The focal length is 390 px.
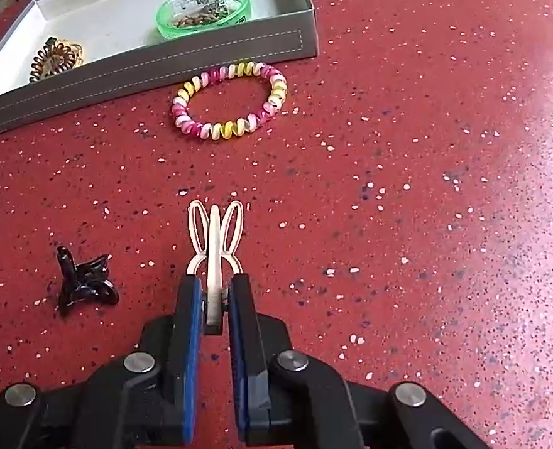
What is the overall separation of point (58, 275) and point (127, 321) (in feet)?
0.174

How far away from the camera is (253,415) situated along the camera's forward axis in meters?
0.064

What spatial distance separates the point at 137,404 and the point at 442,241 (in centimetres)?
14.8

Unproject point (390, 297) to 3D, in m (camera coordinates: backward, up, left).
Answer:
(-0.160, -0.032, -0.049)

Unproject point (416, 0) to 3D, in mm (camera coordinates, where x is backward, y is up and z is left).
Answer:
(-272, 182, -126)

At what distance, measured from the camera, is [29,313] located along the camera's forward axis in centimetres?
17.2

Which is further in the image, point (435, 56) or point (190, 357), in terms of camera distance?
point (435, 56)

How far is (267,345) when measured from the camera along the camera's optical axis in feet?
0.265

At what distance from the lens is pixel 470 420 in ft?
0.418

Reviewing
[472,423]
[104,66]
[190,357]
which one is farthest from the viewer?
[104,66]

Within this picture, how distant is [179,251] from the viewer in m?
0.183

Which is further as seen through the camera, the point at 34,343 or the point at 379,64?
the point at 379,64

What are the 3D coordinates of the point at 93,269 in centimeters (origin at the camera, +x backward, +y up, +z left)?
(-16.6, -2.2, 8.4)

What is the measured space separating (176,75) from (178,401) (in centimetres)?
22.7

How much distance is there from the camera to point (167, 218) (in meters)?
0.193

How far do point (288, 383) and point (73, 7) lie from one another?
465 millimetres

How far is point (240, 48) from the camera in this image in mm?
230

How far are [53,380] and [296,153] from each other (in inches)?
6.71

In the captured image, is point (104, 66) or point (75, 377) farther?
point (104, 66)

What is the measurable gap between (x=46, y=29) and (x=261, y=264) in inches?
15.30

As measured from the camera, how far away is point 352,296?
0.532 ft

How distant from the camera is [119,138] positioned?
0.229 metres

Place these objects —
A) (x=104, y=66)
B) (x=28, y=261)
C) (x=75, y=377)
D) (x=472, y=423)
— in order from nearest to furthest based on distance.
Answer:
(x=472, y=423) < (x=75, y=377) < (x=28, y=261) < (x=104, y=66)
